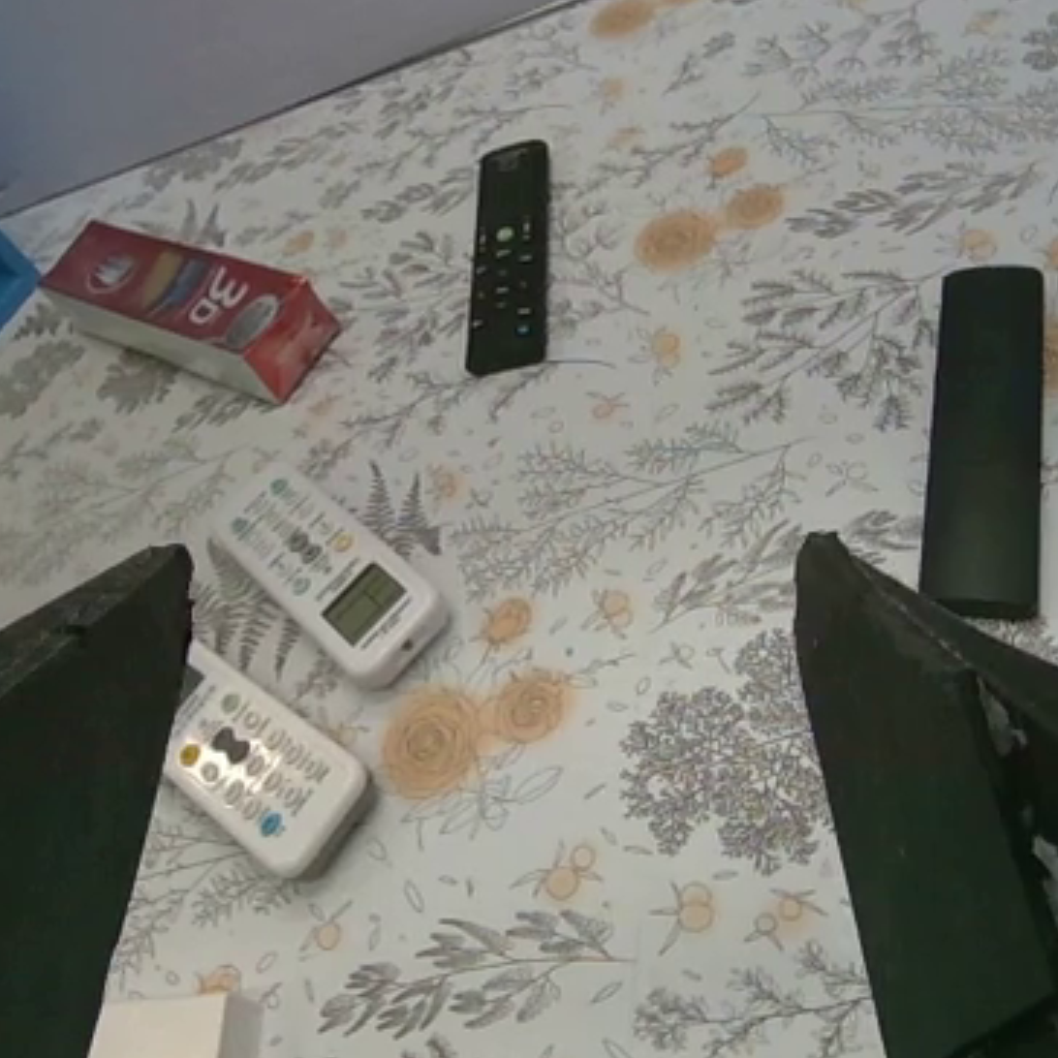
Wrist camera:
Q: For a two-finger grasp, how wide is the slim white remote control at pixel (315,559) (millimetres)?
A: 48
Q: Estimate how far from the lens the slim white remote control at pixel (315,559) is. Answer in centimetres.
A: 48.9
